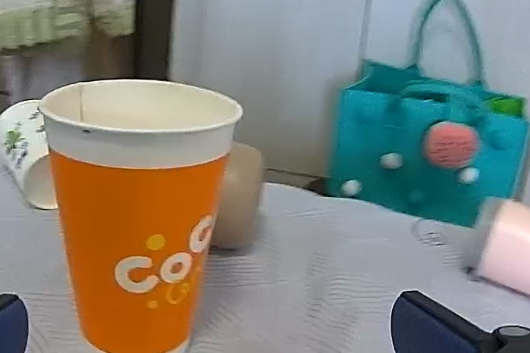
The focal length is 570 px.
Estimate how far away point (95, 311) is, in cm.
25.8
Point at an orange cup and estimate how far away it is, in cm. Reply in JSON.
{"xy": [139, 153], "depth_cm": 21.9}
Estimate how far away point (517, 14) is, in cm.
85.8
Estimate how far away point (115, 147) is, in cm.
21.9
